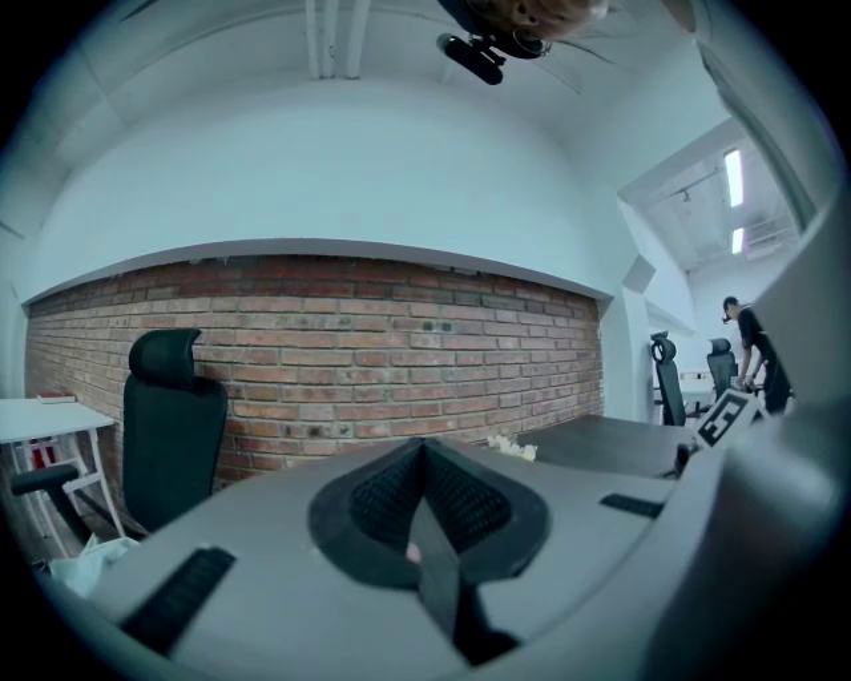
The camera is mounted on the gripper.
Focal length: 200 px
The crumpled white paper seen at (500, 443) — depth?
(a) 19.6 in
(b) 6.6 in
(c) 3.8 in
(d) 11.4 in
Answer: a
